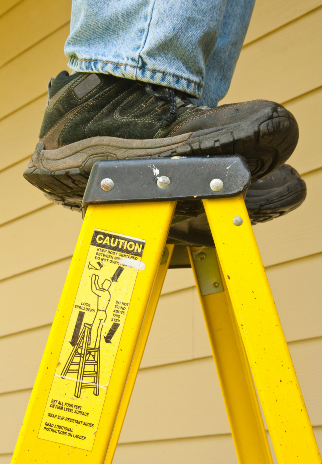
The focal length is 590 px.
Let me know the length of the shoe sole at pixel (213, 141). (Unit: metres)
0.306 m.
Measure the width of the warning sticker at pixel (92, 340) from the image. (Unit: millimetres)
52 mm.
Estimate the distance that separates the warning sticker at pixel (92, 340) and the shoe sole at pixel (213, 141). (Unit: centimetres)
23.7 cm.
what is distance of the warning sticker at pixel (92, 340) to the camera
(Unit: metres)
0.575 m.
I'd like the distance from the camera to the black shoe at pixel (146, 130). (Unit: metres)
0.672 m.
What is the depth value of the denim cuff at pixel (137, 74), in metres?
0.646 m.
